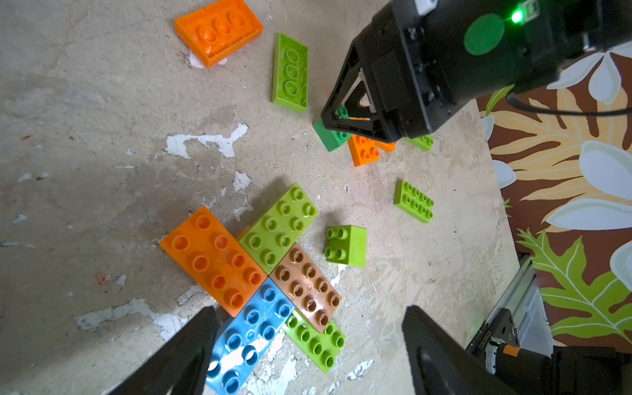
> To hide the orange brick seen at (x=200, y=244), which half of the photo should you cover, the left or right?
Left
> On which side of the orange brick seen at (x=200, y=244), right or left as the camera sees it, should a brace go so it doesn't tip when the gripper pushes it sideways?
Left
